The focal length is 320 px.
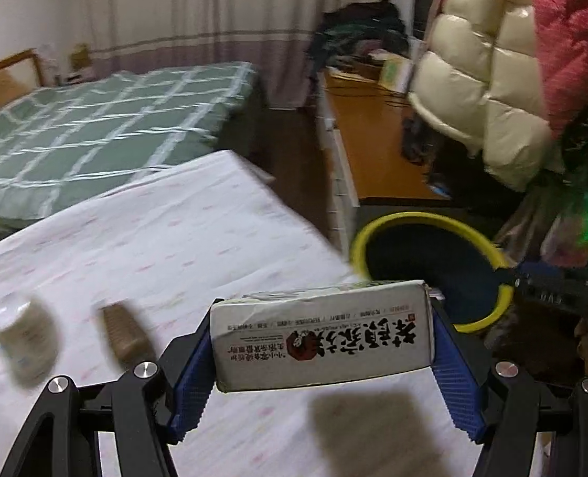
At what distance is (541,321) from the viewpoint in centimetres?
47.5

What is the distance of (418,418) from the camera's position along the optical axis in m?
0.21

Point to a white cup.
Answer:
[25,336]

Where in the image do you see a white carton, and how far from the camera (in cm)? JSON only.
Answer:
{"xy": [322, 341], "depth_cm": 8.8}

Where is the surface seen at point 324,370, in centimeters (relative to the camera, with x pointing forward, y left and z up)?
(8.6, -0.8, -3.8)

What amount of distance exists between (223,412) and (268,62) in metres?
3.02

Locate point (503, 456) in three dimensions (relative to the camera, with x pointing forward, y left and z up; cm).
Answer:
(4.0, -3.7, -4.1)

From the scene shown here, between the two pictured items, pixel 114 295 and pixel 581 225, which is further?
pixel 581 225

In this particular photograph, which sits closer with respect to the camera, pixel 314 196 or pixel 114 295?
pixel 114 295

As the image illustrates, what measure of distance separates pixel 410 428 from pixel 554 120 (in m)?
0.41

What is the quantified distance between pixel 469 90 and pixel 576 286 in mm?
391

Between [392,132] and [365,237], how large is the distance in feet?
2.64

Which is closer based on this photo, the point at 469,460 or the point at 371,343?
the point at 371,343

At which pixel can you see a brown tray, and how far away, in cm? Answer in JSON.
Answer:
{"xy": [123, 333], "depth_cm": 20.2}

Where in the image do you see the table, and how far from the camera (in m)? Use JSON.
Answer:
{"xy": [167, 257], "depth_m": 0.350}

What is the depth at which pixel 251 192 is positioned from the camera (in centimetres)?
43.9

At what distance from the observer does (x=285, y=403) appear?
0.23m

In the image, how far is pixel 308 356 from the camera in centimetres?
8.7

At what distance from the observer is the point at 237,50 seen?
259.5 centimetres

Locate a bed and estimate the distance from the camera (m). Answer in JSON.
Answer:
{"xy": [62, 142], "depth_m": 1.106}

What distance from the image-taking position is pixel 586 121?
0.880 feet

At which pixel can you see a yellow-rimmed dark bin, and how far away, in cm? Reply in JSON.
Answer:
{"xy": [377, 236], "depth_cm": 48.5}

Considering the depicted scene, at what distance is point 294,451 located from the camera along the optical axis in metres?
0.20
